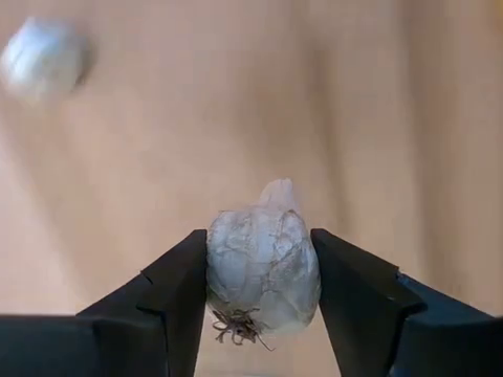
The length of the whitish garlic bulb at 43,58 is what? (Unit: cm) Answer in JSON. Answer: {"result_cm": 4.9}
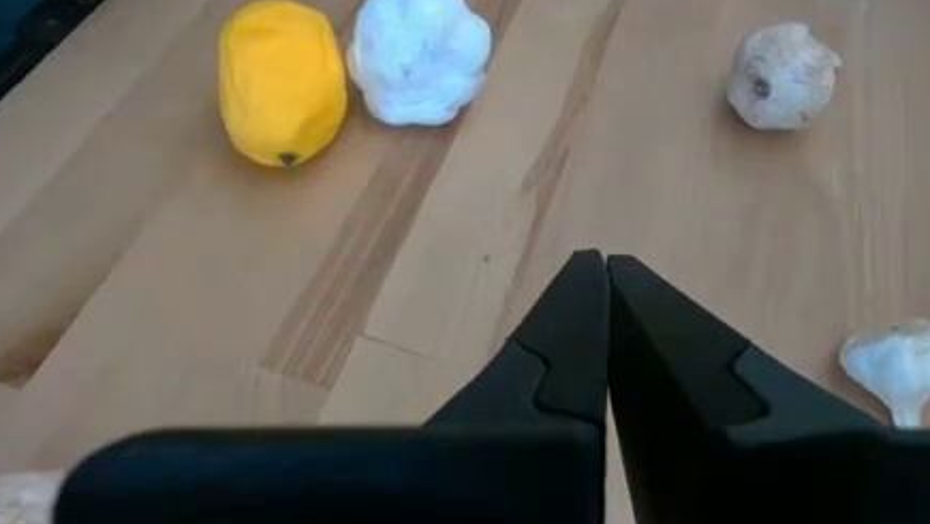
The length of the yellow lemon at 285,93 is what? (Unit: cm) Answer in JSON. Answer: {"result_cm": 6.3}
